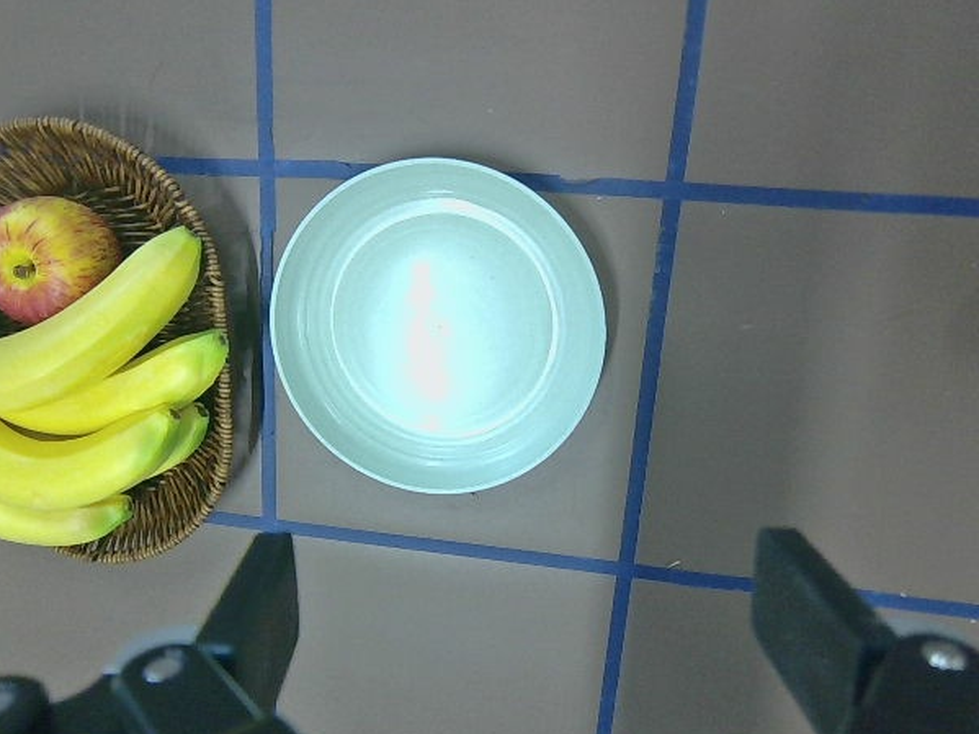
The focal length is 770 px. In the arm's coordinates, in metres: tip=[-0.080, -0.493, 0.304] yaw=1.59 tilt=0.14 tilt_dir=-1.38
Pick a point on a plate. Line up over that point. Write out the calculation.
Plate: pixel (440, 309)
Going straight down, the gripper lands at: (566, 314)
Offset right in the image ≈ -0.074 m
Offset up in the image ≈ 0.001 m
Image right, in the arm's axes = (cos(yaw), sin(yaw)) = (cos(1.59), sin(1.59)) = (-0.019, 1.000)
Image up, in the arm's axes = (-sin(yaw), cos(yaw)) = (-1.000, -0.019)
Move = offset right × image right + offset up × image up = -0.074 × (-0.019, 1.000) + 0.001 × (-1.000, -0.019) = (0.000, -0.074) m
Target = tip + move = (-0.080, -0.493) + (0.000, -0.074) = (-0.080, -0.567) m
Length of the move = √(0.000² + (-0.074)²) = 0.074 m
Lined up to begin with (within 0.02 m)? 0.074 ≥ 0.02, so no
